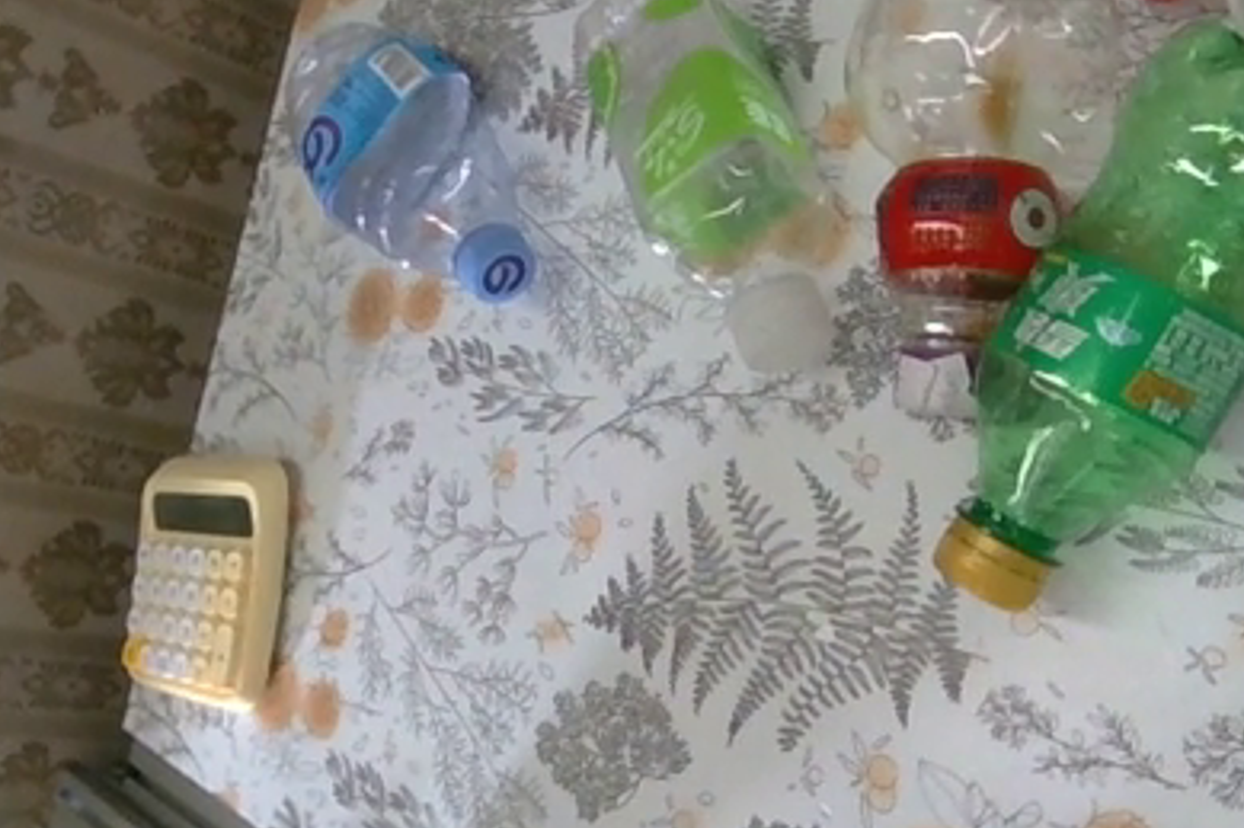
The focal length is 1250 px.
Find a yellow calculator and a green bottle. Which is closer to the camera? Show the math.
Yellow calculator: at (206, 583), depth ≈ 66.0 cm
Green bottle: at (1133, 321), depth ≈ 30.8 cm
Comparison: 30.8 < 66.0
Answer: green bottle
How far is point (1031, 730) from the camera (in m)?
0.37
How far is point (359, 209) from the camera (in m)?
0.59
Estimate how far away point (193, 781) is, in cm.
68.3
